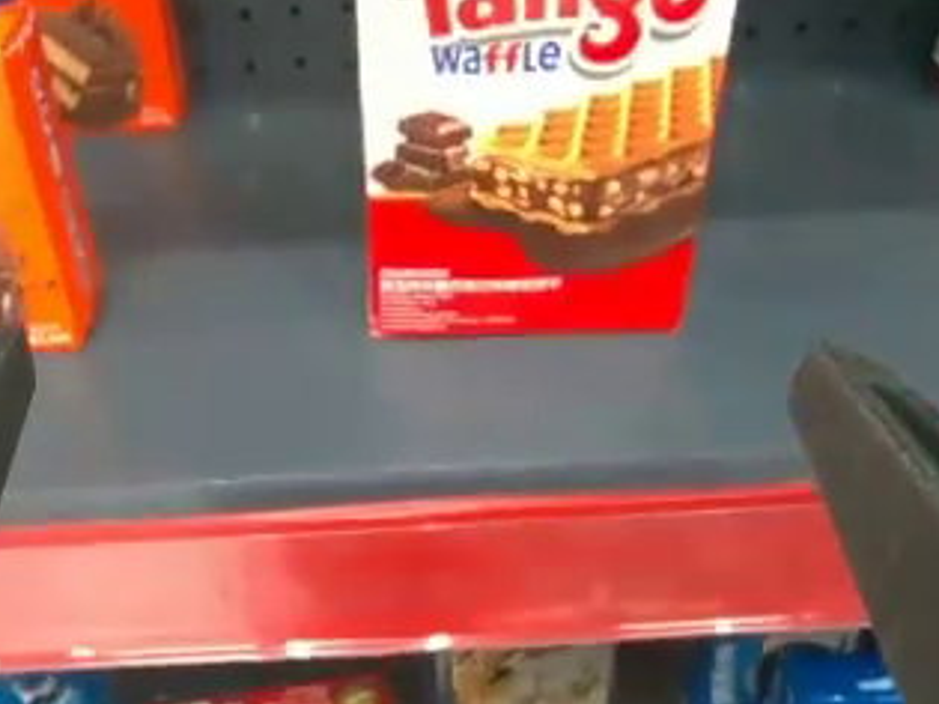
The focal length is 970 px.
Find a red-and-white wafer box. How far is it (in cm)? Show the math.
Position in the image: (558, 114)
Edges: (362, 107), (716, 107)
Apparent size = 716 - 362 = 354 px
Physical size ≈ 9.7 cm
Depth = focal length * physical size / apparent size = 970 * 9.7 / 354 = 26.6 cm
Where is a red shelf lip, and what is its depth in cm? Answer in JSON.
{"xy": [573, 577], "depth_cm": 26.2}
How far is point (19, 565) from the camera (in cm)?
25.5
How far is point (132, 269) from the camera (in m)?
0.36
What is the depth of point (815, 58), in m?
0.48
